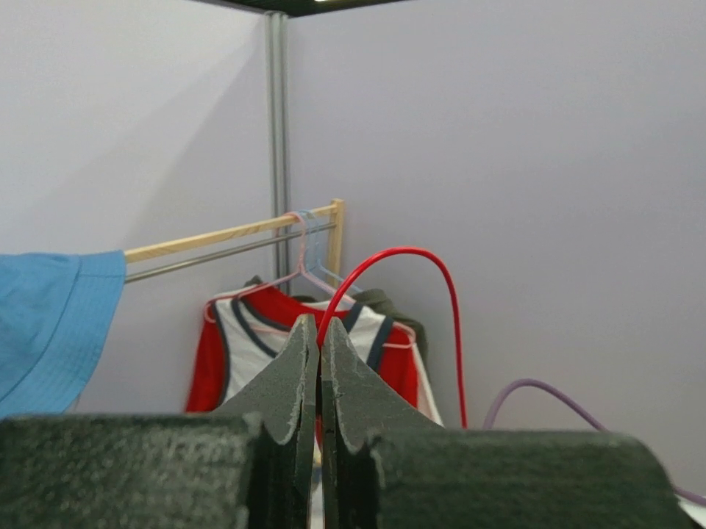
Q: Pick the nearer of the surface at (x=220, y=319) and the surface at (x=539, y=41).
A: the surface at (x=539, y=41)
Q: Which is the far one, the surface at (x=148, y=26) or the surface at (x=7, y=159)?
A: the surface at (x=148, y=26)
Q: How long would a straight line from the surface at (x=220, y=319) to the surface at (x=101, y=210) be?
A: 11.5 inches
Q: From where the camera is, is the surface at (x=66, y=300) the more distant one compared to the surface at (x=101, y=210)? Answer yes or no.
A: no
